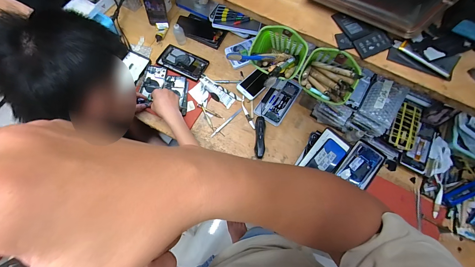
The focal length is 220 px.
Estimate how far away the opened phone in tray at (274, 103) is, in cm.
78.3
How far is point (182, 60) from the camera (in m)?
0.819
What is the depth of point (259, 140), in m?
0.725
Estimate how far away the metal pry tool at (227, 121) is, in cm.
77.5
